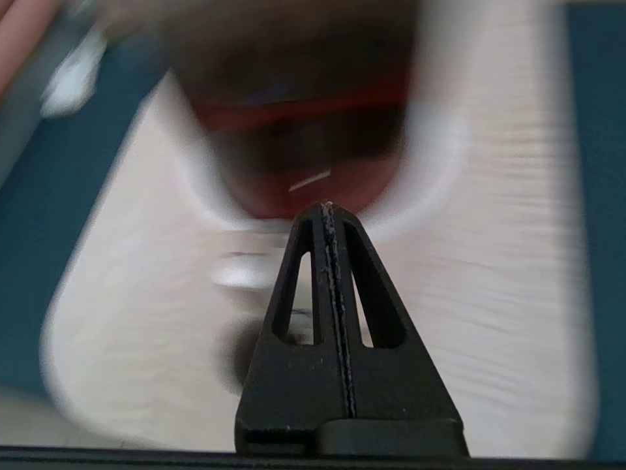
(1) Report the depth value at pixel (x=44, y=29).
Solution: 109.9 cm
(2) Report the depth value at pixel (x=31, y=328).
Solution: 87.6 cm
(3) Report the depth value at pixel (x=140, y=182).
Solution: 64.0 cm
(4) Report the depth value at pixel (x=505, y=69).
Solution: 64.6 cm
